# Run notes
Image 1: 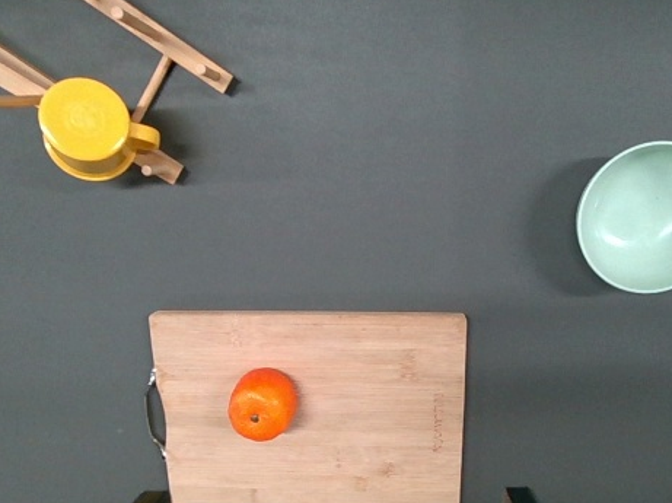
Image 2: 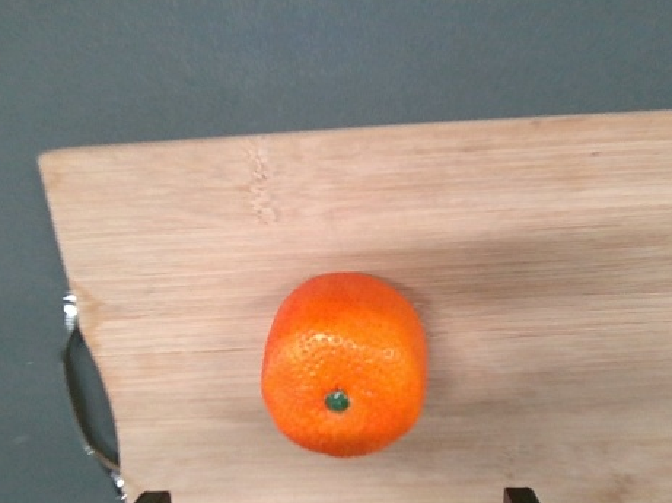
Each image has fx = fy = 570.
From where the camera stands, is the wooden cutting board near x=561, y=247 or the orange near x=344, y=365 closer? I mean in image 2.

The orange

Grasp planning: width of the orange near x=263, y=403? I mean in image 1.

6.6 cm

